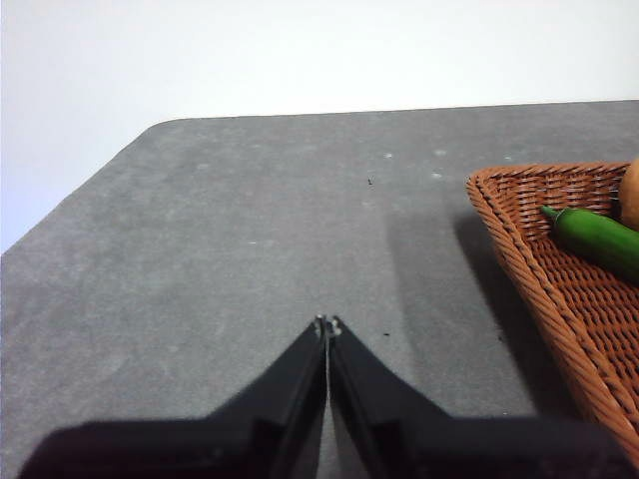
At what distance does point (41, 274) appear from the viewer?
14.92 inches

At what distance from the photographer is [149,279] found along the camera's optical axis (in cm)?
36.4

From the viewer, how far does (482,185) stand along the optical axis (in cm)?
34.7

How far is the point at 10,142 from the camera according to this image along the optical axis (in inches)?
29.98

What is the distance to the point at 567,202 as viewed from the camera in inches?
14.60

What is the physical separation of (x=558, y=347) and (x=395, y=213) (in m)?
0.25

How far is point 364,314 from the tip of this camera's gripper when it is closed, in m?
0.19

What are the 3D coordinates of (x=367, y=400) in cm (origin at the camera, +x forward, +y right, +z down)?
(8.4, 0.8, 3.0)

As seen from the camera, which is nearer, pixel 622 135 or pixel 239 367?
pixel 239 367

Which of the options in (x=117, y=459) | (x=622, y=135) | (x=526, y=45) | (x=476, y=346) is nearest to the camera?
(x=117, y=459)

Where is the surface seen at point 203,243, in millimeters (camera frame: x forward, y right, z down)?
(408, -111, 4)

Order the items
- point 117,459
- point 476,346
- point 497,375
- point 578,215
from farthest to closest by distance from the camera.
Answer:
point 578,215, point 476,346, point 497,375, point 117,459

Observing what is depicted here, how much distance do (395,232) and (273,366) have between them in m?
0.32

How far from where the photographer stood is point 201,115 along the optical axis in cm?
74.3

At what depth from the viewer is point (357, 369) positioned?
0.10 m

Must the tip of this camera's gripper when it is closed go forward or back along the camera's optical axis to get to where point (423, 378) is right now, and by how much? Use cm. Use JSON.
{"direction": "forward", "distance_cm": 13.4}

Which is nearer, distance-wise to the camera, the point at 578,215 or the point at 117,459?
the point at 117,459

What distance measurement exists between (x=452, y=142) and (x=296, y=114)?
269 millimetres

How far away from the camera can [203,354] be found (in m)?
0.29

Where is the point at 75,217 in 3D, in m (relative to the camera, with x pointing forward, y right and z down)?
(0.466, -0.257, -0.024)

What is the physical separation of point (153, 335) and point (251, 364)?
0.08 metres

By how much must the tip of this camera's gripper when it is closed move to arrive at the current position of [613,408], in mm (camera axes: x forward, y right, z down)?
(40, 109, 37)

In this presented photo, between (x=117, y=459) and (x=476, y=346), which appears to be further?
(x=476, y=346)

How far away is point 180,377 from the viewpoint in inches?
10.88

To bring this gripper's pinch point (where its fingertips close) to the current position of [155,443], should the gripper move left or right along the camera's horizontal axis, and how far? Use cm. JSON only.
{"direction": "left", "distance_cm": 2.0}

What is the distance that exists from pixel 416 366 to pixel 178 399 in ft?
0.47

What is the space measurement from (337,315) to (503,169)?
18.1cm
